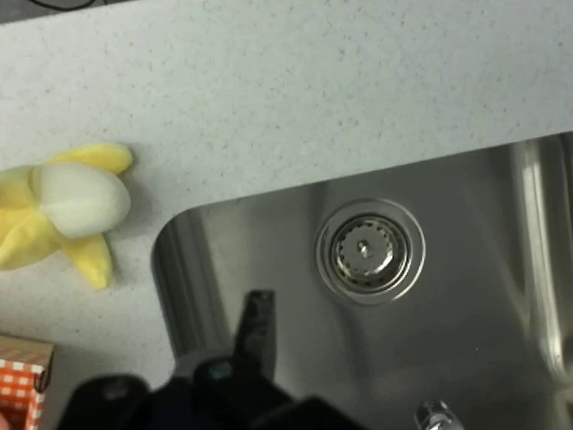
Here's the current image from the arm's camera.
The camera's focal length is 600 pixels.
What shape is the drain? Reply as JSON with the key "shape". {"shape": "round"}
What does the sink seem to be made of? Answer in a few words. Stainless steel
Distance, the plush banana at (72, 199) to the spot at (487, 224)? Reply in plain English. Best guess: 42.2 cm.
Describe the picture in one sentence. A robot gripper is over a sink set in a pale speckled countertop, with a plush peeled banana and part of a red-and-white checked box on the left.
